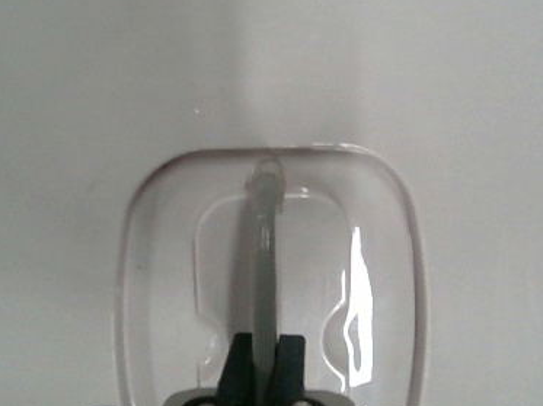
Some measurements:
<question>Measure the surface at (386,395) to the surface at (178,285), straight line. No need to be exact.</question>
<answer>Roughly 8 centimetres in a straight line.</answer>
<question>Tell me how far into the scene the surface at (160,284) sits, measured from the camera. No need to be exact.</question>
<answer>I'd estimate 18 centimetres.</answer>
<question>Tell me how far into the scene the surface at (159,316) sits, measured from the camera. No need to be exact.</question>
<answer>It's 18 centimetres away.</answer>
<question>is the surface at (252,0) behind the surface at (386,395) depth-wise
Return a boolean.</question>
<answer>false</answer>
<question>In this picture, how far from the camera is the surface at (178,285)? No need to be exact.</question>
<answer>Around 18 centimetres.</answer>
<question>What is the distance between the camera and the surface at (121,53)? No need to be exact.</question>
<answer>It's roughly 16 centimetres from the lens.</answer>
